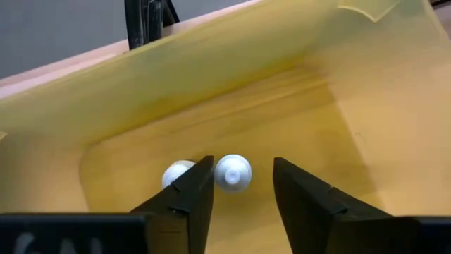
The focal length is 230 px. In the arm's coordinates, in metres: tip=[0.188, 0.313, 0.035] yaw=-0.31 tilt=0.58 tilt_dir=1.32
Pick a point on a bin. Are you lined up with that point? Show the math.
Bin: pixel (366, 106)
Spot straight below the gripper: (246, 171)
Offset right in the image ~ 0.074 m
Offset up in the image ~ 0.040 m
Image right, in the arm's axes = (cos(yaw), sin(yaw)) = (cos(-0.31), sin(-0.31)) = (0.952, -0.305)
Image up, in the arm's axes = (-sin(yaw), cos(yaw)) = (0.305, 0.952)
Move = offset right * image right + offset up * image up = 0.074 * (0.952, -0.305) + 0.040 * (0.305, 0.952) = (0.083, 0.016) m
New position = tip + move = (0.188, 0.313) + (0.083, 0.016) = (0.271, 0.329) m
Length of the move = sqrt(0.083**2 + 0.016**2) = 0.085 m
Lined up (within 0.02 m)? 0.085 >= 0.02, so no
